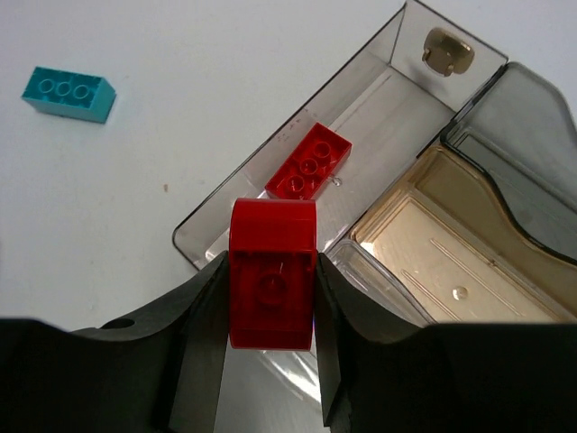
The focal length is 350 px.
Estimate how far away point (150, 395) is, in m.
0.06
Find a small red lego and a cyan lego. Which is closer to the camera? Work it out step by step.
Small red lego: at (273, 232), depth: about 13.6 cm
Cyan lego: at (57, 92), depth: about 28.8 cm
Compare the depths: 13.6 < 28.8
Closer: small red lego
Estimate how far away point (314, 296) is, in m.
0.13
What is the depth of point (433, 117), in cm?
28.3
